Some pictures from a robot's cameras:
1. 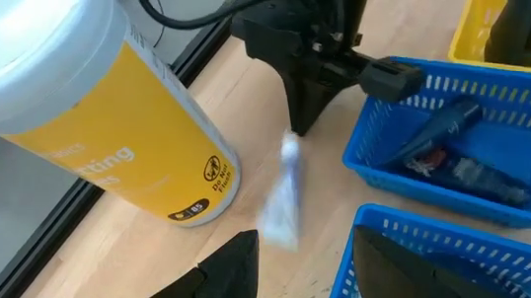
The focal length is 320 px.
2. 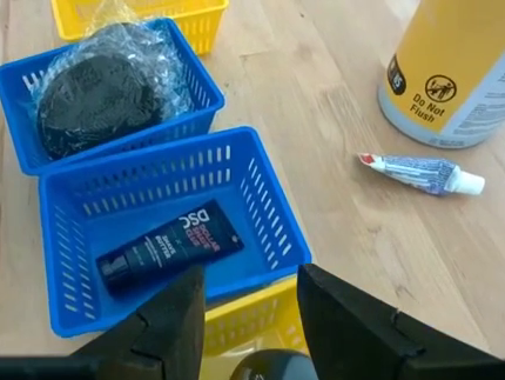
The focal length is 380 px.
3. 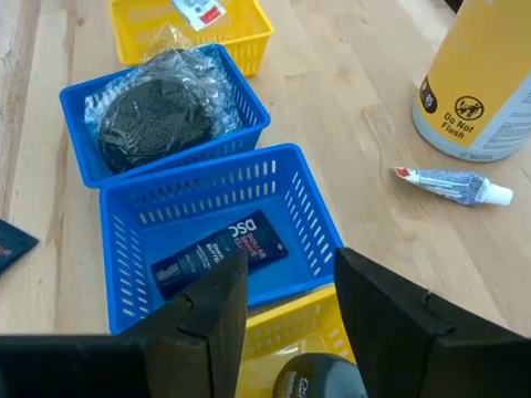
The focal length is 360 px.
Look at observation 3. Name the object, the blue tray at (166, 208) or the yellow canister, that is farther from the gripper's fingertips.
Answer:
the yellow canister
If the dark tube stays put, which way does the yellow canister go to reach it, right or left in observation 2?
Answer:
left
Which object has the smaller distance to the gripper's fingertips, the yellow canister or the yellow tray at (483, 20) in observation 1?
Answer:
the yellow canister
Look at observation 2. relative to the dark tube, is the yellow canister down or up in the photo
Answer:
up
